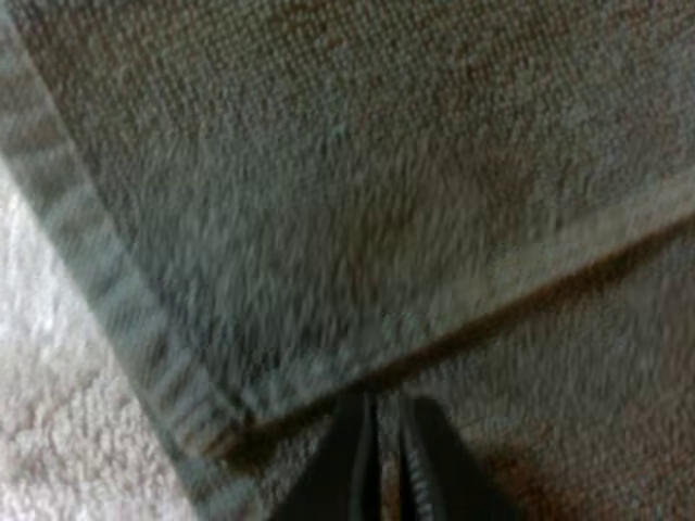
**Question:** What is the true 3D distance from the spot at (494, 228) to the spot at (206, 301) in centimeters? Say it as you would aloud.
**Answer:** six centimetres

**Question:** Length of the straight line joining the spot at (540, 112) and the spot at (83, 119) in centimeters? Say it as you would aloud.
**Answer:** nine centimetres

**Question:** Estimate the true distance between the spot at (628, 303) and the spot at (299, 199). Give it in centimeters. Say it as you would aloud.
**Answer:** six centimetres

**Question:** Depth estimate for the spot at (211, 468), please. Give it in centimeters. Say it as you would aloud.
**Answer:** twelve centimetres

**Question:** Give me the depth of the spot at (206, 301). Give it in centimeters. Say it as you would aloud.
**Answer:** twelve centimetres

